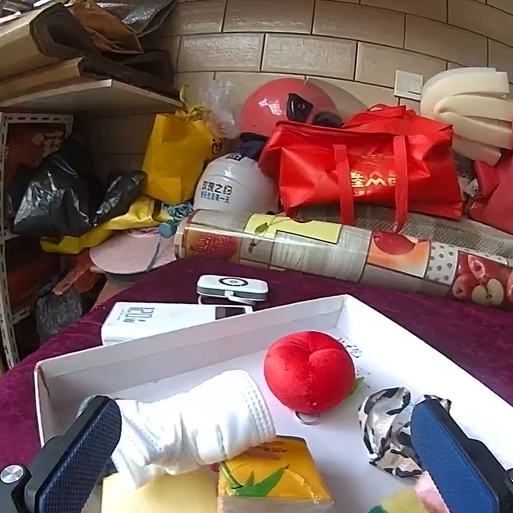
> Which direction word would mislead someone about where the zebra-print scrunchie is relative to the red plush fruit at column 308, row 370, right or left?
left
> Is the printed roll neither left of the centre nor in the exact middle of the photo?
yes
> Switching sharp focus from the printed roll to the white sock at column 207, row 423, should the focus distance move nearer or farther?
nearer
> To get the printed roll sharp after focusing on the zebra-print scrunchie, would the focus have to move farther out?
yes
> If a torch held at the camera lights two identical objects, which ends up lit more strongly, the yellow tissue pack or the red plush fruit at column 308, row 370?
the yellow tissue pack
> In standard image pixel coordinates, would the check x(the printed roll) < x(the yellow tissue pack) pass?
no
